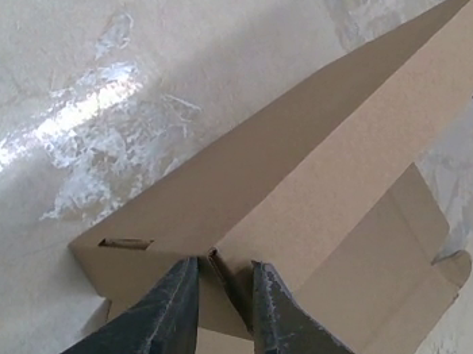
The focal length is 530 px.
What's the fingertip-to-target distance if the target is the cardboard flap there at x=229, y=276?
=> 0.003 m
